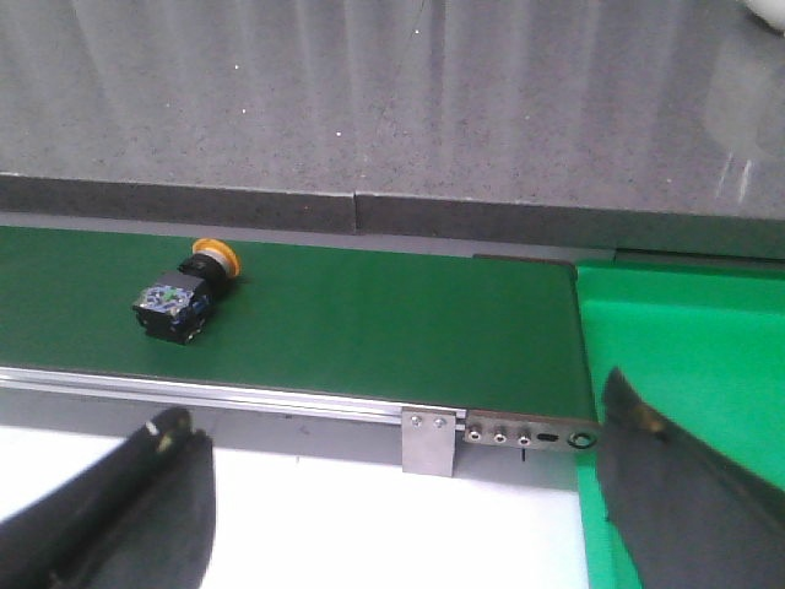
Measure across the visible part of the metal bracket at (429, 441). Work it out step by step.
Real span ≈ 3.2 cm
Opposite edges: (402, 439), (454, 444)
Apparent span = √((454 − 402)² + (444 − 439)²) = 52 px
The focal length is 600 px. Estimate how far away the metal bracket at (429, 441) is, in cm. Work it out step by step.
Distance = focal length × real span ÷ apparent span = 600 × 3.2 ÷ 52 = 36.9 cm
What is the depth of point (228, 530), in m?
0.382
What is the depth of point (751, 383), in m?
0.462
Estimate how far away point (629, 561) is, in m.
0.359
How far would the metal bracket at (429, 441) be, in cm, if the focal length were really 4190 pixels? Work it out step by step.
Distance = focal length × real span ÷ apparent span = 4190 × 3.2 ÷ 52 = 257.8 cm
